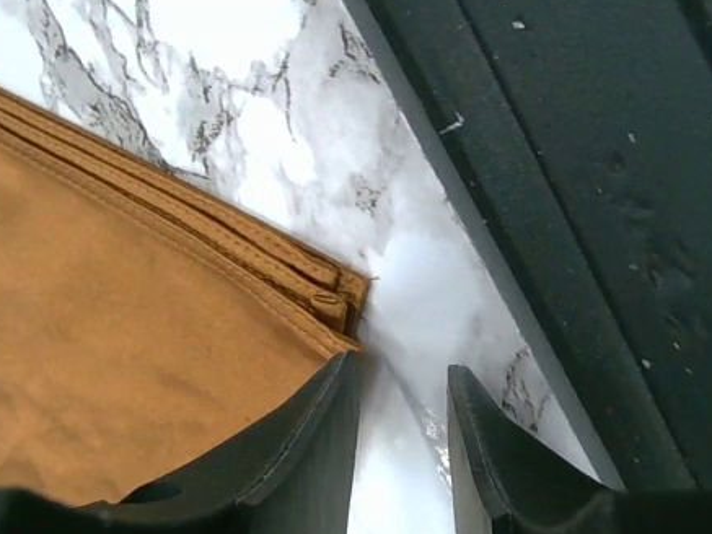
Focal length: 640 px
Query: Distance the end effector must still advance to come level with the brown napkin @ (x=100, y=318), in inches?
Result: 1.7 in along the approach axis.
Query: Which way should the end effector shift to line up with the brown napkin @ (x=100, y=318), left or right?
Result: Confirmed: left.
